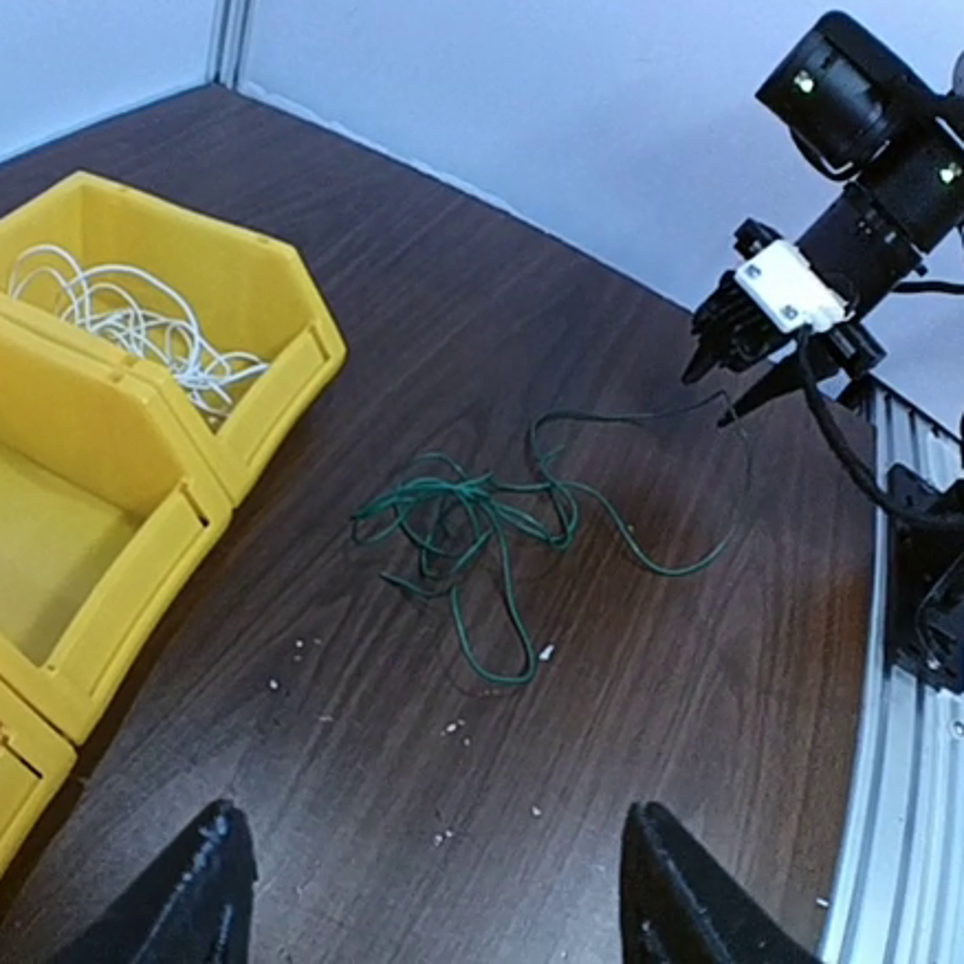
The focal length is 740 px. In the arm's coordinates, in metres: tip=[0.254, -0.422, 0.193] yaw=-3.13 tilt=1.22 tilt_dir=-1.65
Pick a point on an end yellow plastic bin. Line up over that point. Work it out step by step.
End yellow plastic bin: at (245, 282)
Where the gripper would land: (311, 960)
Gap right in the image ~ -0.073 m
Gap up in the image ~ 0.293 m
Image right, in the arm's axes = (cos(yaw), sin(yaw)) = (cos(-3.13), sin(-3.13)) = (-1.000, -0.012)
Image up, in the arm's axes = (-sin(yaw), cos(yaw)) = (0.012, -1.000)
Move = gap right * image right + gap up * image up = -0.073 * (-1.000, -0.012) + 0.293 * (0.012, -1.000) = (0.077, -0.292) m
New position = tip + move = (0.254, -0.422) + (0.077, -0.292) = (0.331, -0.714) m
Length of the move = sqrt(0.077**2 + (-0.292)**2) = 0.302 m
Already lined up (within 0.02 m)? 0.302 >= 0.02, so no
